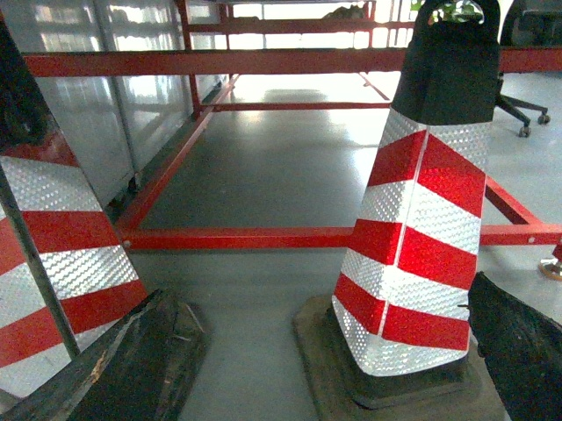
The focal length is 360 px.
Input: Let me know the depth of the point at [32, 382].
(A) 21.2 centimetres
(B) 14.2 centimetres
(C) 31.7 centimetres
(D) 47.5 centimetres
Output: (D)
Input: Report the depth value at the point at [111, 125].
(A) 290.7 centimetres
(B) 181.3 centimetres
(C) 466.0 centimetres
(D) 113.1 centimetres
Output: (D)
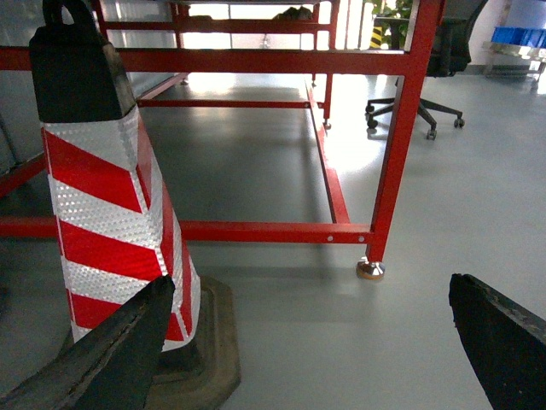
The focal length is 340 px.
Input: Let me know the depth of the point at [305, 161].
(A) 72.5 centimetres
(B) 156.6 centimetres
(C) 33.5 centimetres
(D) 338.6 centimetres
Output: (B)
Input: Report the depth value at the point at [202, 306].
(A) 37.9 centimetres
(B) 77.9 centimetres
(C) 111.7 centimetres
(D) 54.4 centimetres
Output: (B)
